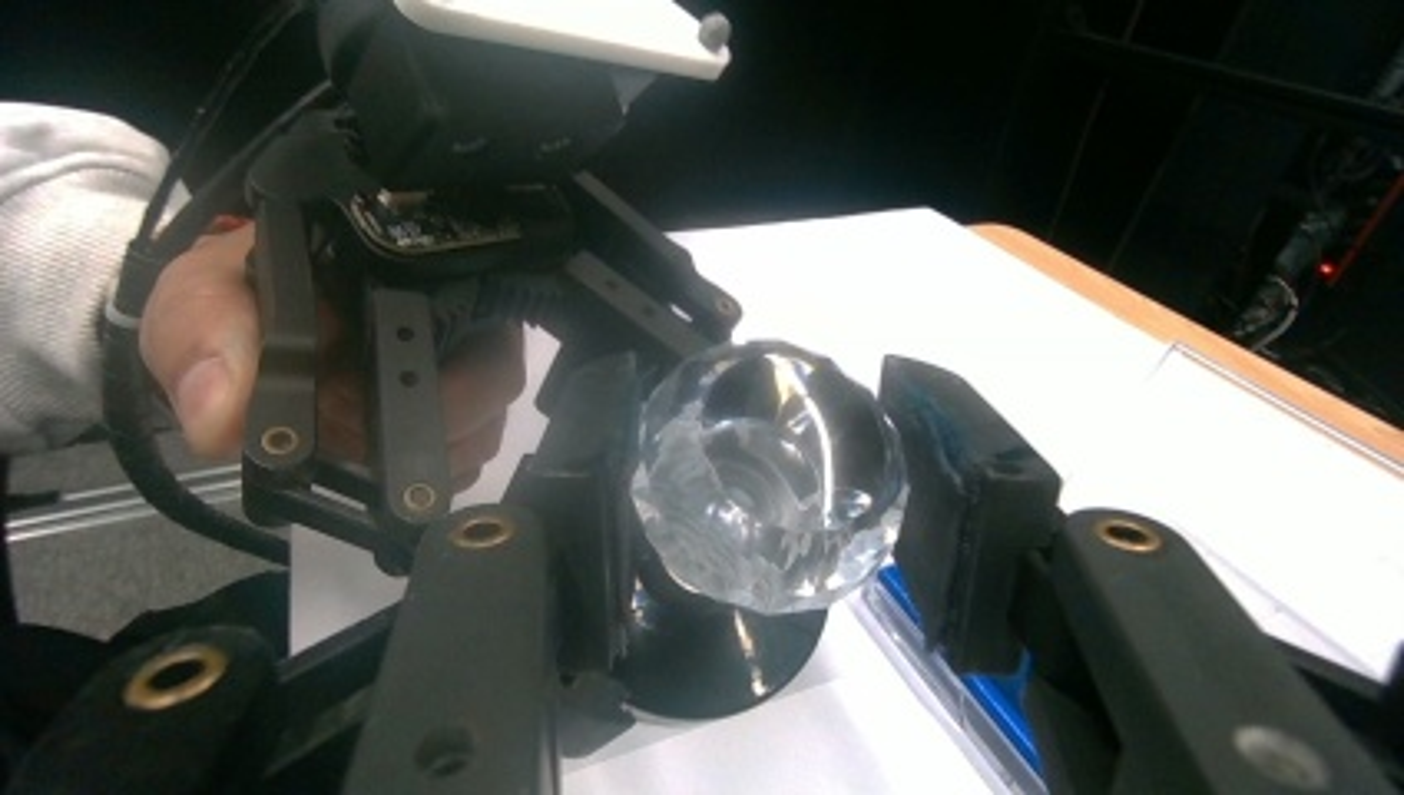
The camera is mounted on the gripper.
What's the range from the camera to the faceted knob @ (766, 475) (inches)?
3.3 in.

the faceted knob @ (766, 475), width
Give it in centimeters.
3.1 cm.

